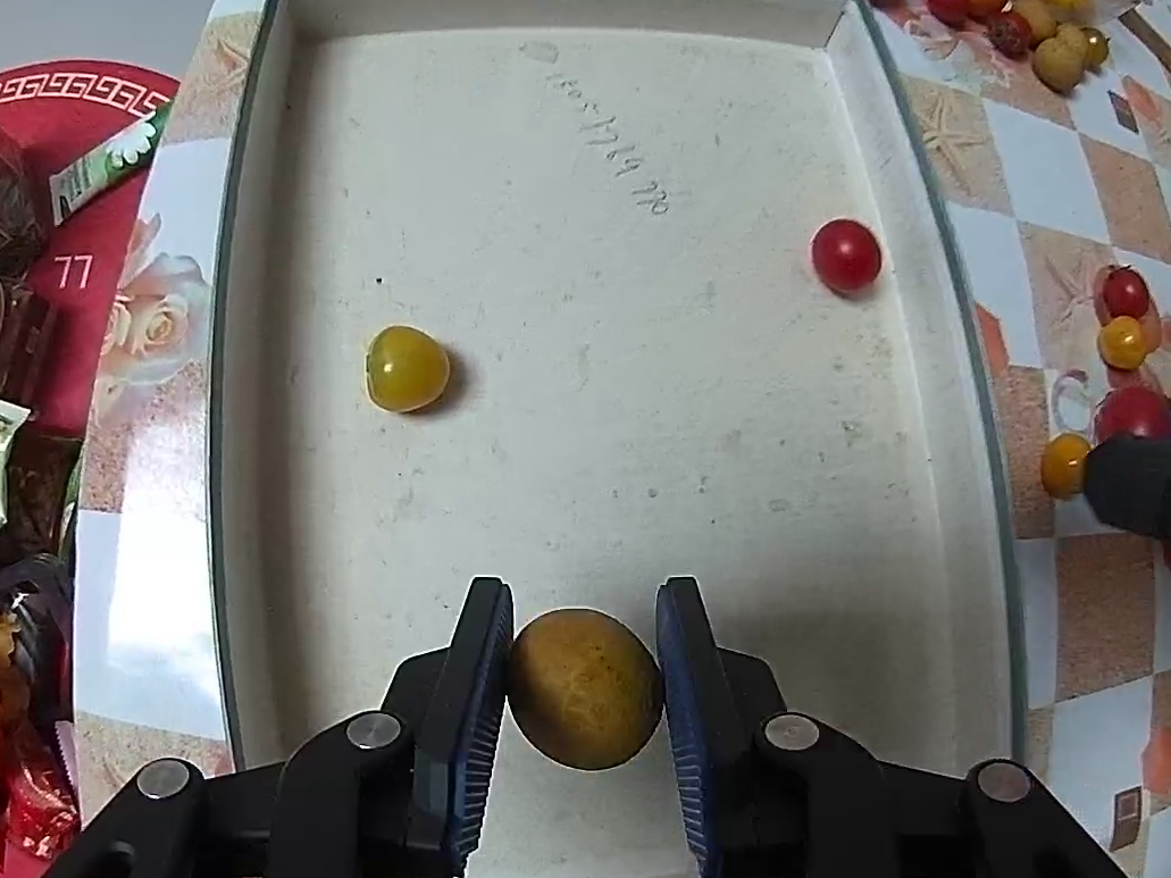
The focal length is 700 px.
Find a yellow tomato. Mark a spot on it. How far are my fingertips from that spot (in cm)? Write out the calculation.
Where the fingertips would meet: at (583, 600), depth ≈ 13.1 cm
Yellow tomato: at (409, 367), depth ≈ 17.2 cm
Forward = object depth - fingertip depth = 17.2 - 13.1 = 4.1 cm
Right of the fingertips ≈ -4.4 cm
Down from the fingertips ≈ -4.8 cm
Total distance = √(forward² + right² + down²) = √(4.1² + (-4.4)² + (-4.8)²) = 7.7 cm
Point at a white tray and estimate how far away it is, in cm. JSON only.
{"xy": [818, 18], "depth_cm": 22.5}
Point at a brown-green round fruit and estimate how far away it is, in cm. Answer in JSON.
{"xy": [585, 702], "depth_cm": 9.9}
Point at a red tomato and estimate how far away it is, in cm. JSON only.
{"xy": [846, 253], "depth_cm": 19.6}
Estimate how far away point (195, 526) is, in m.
0.176
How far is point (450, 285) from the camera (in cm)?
19.7
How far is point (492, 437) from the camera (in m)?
0.189
